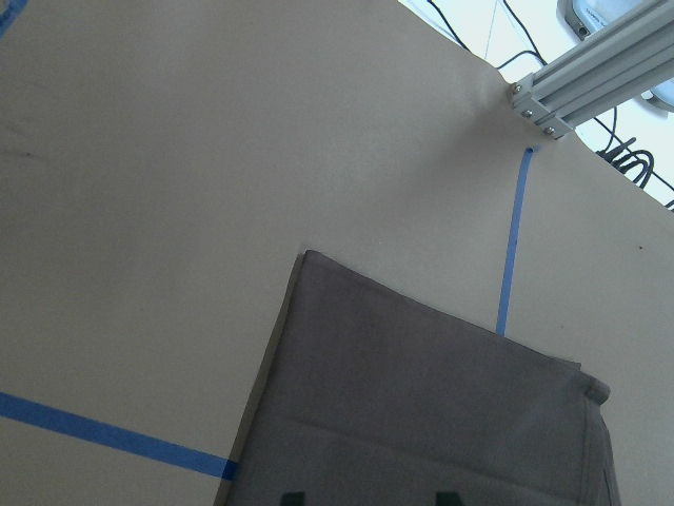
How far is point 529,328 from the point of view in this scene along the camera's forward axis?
42.0cm

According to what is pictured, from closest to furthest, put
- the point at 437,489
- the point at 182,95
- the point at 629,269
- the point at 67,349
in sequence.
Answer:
the point at 67,349 < the point at 182,95 < the point at 437,489 < the point at 629,269

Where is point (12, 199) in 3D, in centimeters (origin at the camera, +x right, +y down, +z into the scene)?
(-17.0, -2.9, 25.5)

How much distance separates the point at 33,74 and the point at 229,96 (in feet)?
0.373

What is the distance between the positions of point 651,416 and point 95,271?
0.506 m

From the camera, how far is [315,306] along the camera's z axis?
1.066ft

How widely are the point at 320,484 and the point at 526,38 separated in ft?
2.219

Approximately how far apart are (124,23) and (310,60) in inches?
5.15

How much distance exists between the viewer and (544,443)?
0.395 m

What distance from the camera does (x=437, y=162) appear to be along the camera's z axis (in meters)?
0.413

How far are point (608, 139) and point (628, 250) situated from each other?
25.8cm

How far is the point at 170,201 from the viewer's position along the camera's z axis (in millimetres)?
296

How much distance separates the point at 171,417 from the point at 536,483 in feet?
0.937

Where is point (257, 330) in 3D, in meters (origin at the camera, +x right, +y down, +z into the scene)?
(-0.049, 0.046, 0.303)

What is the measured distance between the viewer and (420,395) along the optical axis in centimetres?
34.9

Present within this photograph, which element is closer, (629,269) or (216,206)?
(216,206)

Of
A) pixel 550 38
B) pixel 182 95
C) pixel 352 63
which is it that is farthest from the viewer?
pixel 550 38

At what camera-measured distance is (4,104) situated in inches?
10.40

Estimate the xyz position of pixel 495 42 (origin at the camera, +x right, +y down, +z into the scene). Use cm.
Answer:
(21.6, -29.2, 67.0)

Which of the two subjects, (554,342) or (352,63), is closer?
(352,63)

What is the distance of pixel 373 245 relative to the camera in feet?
1.185

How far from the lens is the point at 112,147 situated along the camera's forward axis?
0.941ft

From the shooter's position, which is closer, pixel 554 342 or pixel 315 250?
pixel 315 250
